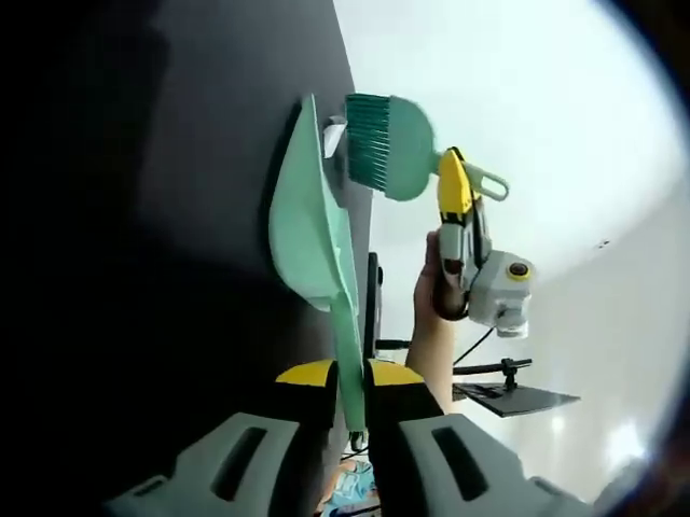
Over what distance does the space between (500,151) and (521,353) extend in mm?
2120

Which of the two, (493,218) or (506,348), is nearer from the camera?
(493,218)

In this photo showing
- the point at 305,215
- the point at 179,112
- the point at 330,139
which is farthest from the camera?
the point at 330,139

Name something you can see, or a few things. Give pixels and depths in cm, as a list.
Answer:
- dustpan [311, 232]: 10.4 cm
- small white scrap [333, 137]: 19.7 cm

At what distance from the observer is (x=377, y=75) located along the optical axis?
36.1 cm

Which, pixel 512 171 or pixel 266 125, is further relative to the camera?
pixel 512 171

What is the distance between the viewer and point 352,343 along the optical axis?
11.5 centimetres

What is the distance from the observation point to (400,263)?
4.337 feet

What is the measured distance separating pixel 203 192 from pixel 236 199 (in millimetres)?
20

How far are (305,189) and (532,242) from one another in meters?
1.267

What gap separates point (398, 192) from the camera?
247 millimetres

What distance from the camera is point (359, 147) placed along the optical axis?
0.802 feet

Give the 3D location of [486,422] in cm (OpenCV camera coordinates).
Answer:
(142.9, 170.4, 158.6)

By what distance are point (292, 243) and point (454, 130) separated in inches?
21.39

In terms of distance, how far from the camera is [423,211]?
2.651 ft

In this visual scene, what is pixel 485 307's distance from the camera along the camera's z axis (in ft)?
0.623

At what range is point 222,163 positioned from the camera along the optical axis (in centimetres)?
6.8

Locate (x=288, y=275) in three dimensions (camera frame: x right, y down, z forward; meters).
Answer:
(-0.031, 0.008, 0.111)
